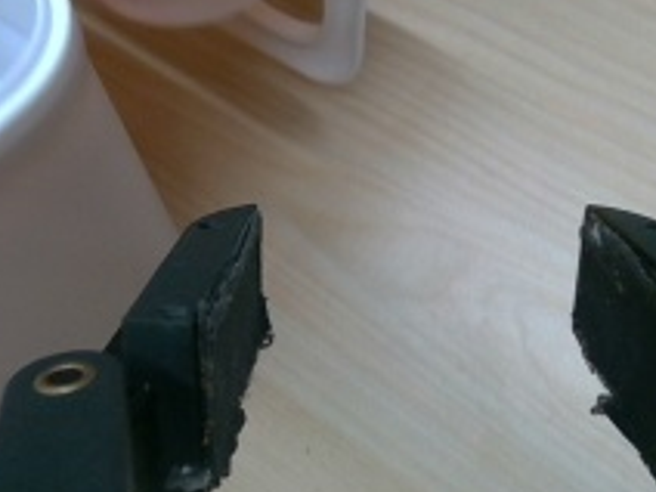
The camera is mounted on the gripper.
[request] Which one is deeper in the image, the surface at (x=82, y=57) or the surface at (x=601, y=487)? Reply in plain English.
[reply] The surface at (x=601, y=487), it's more distant.
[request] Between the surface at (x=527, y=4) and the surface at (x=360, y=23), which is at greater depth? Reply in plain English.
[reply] I think the surface at (x=527, y=4).
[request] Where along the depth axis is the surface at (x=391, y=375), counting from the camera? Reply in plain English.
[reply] 22.5 cm.
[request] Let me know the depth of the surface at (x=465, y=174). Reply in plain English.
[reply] I'd say 25.5 cm.
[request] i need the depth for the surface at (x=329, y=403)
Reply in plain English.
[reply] Around 22.2 cm.
